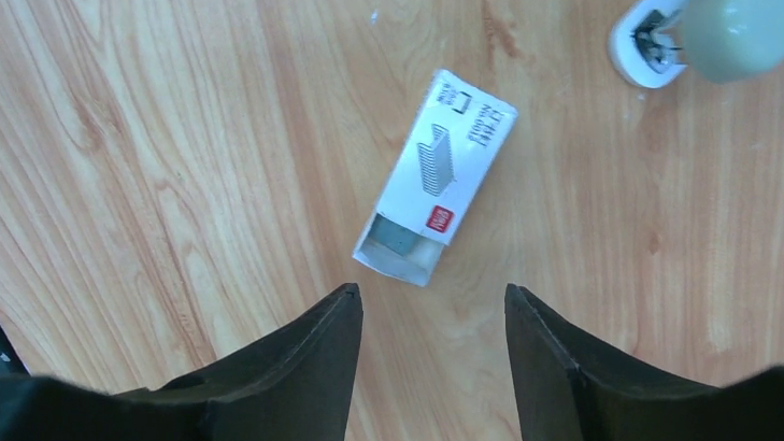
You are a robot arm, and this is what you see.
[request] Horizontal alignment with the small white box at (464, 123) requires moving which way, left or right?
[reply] right
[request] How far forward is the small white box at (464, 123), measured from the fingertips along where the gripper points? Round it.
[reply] 5 centimetres
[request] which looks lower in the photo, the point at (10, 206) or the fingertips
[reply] the fingertips
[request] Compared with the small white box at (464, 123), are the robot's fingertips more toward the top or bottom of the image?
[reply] bottom
